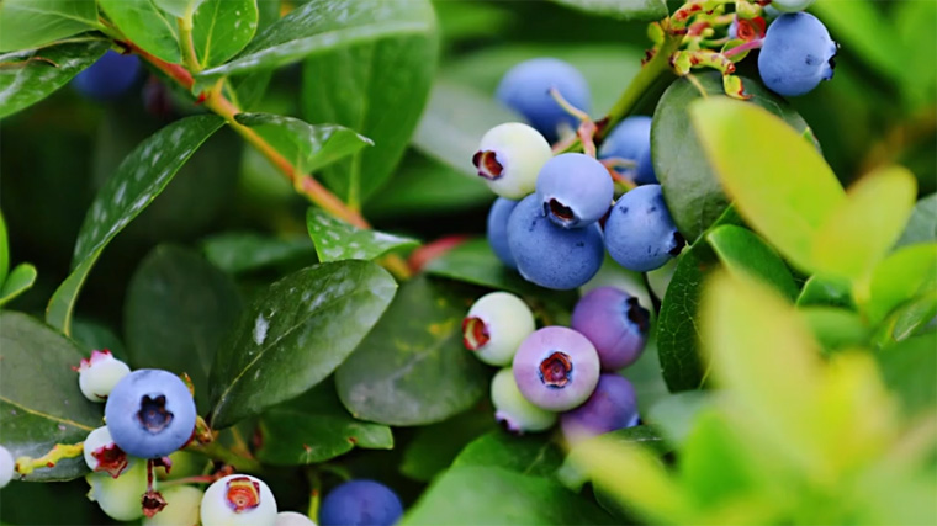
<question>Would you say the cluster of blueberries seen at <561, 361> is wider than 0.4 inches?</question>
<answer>Yes.</answer>
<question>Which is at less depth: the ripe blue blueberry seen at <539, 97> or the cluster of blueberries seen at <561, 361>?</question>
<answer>The cluster of blueberries.</answer>
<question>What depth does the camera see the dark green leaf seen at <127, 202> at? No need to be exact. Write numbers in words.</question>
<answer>Nine inches.</answer>
